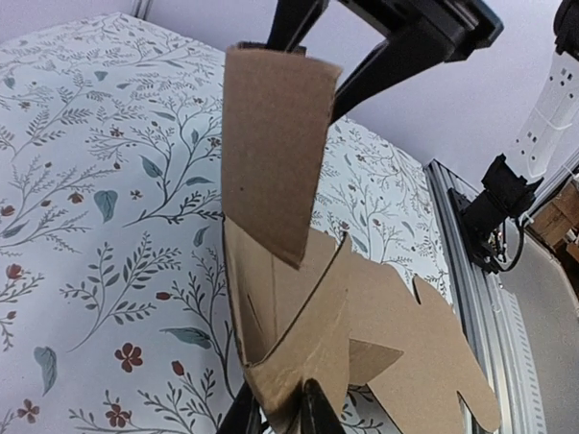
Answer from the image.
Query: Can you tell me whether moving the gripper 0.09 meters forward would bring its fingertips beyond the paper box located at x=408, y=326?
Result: No
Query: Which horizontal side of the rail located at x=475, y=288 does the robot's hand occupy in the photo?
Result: Left
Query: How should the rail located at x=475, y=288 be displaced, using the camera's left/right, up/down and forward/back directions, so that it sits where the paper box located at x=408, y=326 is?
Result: Left: 0.146 meters, down: 0.007 meters, back: 0.108 meters
